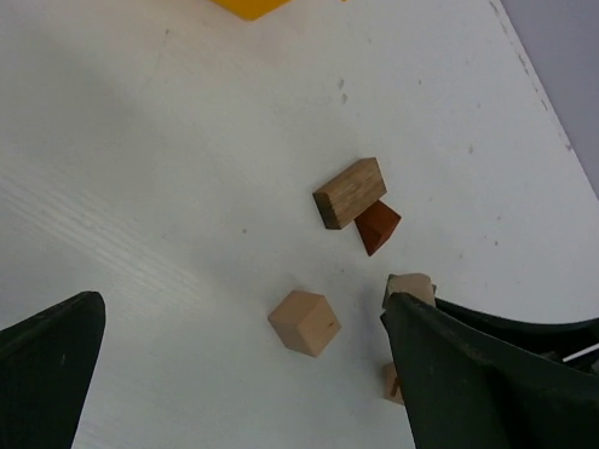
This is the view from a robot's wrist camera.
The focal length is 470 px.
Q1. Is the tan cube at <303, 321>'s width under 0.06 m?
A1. yes

